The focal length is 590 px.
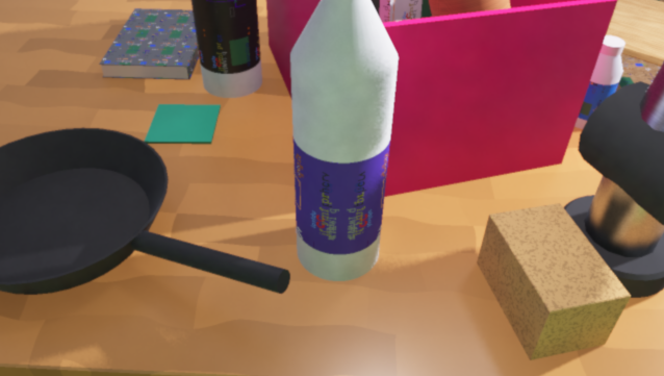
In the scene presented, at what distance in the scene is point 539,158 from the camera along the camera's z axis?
72.8cm

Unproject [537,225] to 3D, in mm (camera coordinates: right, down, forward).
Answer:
(196, 36, 560)

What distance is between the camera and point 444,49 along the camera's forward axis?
0.580 m

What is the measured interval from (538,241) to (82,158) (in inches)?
20.90

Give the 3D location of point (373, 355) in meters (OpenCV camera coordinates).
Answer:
(0.037, 0.151, 0.536)

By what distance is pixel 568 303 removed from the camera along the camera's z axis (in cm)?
49.2

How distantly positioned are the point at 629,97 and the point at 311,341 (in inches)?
14.42

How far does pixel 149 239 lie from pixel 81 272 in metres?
0.067

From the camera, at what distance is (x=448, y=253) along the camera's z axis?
629mm

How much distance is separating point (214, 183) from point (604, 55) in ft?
1.694

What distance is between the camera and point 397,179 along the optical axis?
2.234 feet

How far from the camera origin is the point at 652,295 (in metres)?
0.586

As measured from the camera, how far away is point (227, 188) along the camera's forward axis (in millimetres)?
702

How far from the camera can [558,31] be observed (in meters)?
0.605

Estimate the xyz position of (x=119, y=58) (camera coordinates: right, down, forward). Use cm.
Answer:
(-32.0, -19.4, 88.1)

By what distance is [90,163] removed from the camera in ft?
2.355
